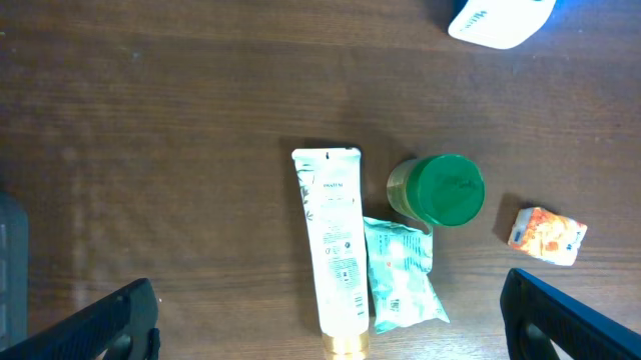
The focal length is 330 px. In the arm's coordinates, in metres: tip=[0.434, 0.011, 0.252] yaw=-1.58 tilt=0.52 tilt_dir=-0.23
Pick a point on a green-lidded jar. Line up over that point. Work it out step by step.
Green-lidded jar: at (435, 184)
Where the gripper would land: (289, 224)
Gap right in the picture ≈ 0.126 m
Gap up in the picture ≈ 0.041 m
Picture right, in the arm's axes = (cos(yaw), sin(yaw)) = (cos(-1.58), sin(-1.58)) = (-0.009, -1.000)
Picture up, in the arm's axes = (-sin(yaw), cos(yaw)) = (1.000, -0.009)
Move = gap right × picture right + gap up × picture up = 0.126 × (-0.009, -1.000) + 0.041 × (1.000, -0.009) = (0.040, -0.126) m
New position = tip + move = (0.434, 0.011) + (0.040, -0.126) = (0.474, -0.115) m
Distance to move = √(0.040² + (-0.126)²) = 0.132 m
Lined up to begin with (within 0.02 m)? 0.132 ≥ 0.02, so no
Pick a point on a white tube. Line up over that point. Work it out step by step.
White tube: at (328, 166)
Where the gripper would land: (289, 224)
Gap right in the picture ≈ 0.038 m
Gap up in the picture ≈ 0.061 m
Picture right, in the arm's axes = (cos(yaw), sin(yaw)) = (cos(-1.58), sin(-1.58)) = (-0.009, -1.000)
Picture up, in the arm's axes = (-sin(yaw), cos(yaw)) = (1.000, -0.009)
Move = gap right × picture right + gap up × picture up = 0.038 × (-0.009, -1.000) + 0.061 × (1.000, -0.009) = (0.061, -0.039) m
New position = tip + move = (0.434, 0.011) + (0.061, -0.039) = (0.495, -0.028) m
Distance to move = √(0.061² + (-0.039)²) = 0.072 m
Lined up to begin with (within 0.02 m)? 0.072 ≥ 0.02, so no
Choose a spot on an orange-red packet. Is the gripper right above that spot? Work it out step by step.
Orange-red packet: at (546, 235)
Where the gripper would land: (289, 224)
Gap right in the picture ≈ 0.289 m
Gap up in the picture ≈ -0.012 m
Picture right, in the arm's axes = (cos(yaw), sin(yaw)) = (cos(-1.58), sin(-1.58)) = (-0.009, -1.000)
Picture up, in the arm's axes = (-sin(yaw), cos(yaw)) = (1.000, -0.009)
Move = gap right × picture right + gap up × picture up = 0.289 × (-0.009, -1.000) + (-0.012) × (1.000, -0.009) = (-0.015, -0.289) m
New position = tip + move = (0.434, 0.011) + (-0.015, -0.289) = (0.419, -0.278) m
Distance to move = √((-0.015)² + (-0.289)²) = 0.289 m
Lined up (within 0.02 m)? 0.289 ≥ 0.02, so no
